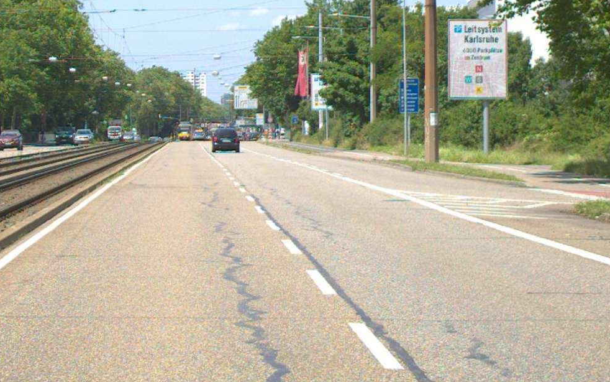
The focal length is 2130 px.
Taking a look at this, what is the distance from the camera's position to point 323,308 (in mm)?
17827

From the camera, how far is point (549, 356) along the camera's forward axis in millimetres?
14422

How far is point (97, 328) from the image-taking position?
52.1ft

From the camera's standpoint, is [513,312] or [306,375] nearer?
[306,375]

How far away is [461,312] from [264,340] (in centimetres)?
309

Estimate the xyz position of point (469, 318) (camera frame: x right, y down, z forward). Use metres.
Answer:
(1.33, 1.02, 17.37)

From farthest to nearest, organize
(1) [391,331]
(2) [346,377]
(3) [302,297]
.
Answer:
(3) [302,297] > (1) [391,331] > (2) [346,377]

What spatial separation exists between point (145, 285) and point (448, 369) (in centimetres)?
701

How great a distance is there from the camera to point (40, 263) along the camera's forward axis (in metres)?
22.9

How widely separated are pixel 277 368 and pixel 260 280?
24.9ft

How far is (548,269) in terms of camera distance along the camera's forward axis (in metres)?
23.1

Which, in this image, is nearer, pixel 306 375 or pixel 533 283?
pixel 306 375

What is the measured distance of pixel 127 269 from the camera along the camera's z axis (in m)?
22.2

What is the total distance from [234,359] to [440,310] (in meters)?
4.39

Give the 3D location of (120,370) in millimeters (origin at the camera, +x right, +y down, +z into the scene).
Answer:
(-1136, 1099, 13131)

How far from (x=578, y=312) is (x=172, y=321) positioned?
360cm

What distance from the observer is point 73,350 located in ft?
47.3

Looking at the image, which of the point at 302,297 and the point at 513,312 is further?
the point at 302,297

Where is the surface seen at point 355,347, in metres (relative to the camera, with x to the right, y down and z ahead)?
(0.35, 1.07, 14.74)

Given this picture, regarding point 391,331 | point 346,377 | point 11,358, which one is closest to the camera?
point 346,377

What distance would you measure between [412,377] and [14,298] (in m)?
6.18

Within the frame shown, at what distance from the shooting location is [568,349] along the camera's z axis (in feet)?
48.9

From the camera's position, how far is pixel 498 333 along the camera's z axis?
16034mm
